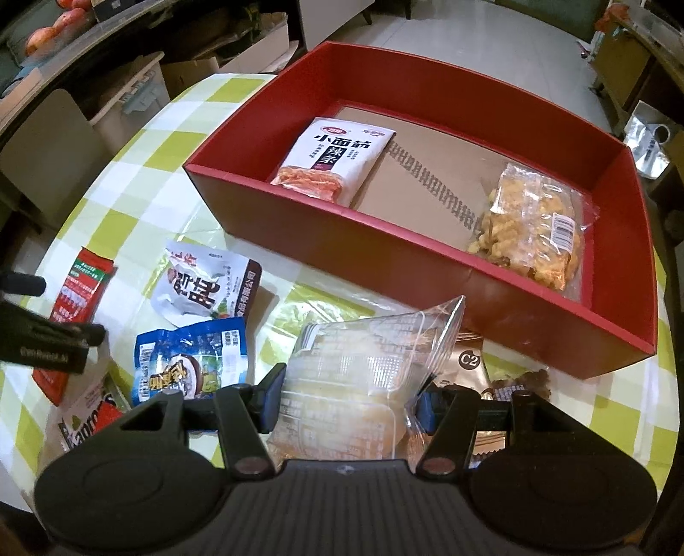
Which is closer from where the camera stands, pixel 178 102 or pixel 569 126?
pixel 569 126

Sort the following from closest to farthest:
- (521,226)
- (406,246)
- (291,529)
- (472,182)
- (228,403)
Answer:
(291,529)
(228,403)
(406,246)
(521,226)
(472,182)

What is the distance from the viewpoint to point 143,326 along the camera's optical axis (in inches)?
7.78

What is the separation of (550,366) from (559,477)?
0.153m

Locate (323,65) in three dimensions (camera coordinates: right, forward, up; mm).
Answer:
(-18, 226, 205)

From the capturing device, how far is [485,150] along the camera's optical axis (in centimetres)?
24.0

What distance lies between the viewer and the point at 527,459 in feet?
0.171

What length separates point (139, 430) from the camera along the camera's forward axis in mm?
65

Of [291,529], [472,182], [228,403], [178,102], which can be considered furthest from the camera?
[178,102]

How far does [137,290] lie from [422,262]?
0.676ft

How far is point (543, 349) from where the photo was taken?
15.6 cm

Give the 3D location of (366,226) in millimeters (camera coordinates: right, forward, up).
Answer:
(10, 136, 31)

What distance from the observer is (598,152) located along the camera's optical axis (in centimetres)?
18.2

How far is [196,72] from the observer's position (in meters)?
0.431

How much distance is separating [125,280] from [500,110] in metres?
0.337

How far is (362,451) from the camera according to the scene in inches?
3.92

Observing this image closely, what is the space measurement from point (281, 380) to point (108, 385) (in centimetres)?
15.8

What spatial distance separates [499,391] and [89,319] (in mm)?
303

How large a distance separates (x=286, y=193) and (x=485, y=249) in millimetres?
130

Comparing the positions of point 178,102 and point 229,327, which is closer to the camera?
point 229,327

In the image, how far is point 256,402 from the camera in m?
0.094

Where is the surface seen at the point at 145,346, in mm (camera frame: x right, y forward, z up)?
(-135, 184, -33)

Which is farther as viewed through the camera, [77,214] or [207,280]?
[77,214]
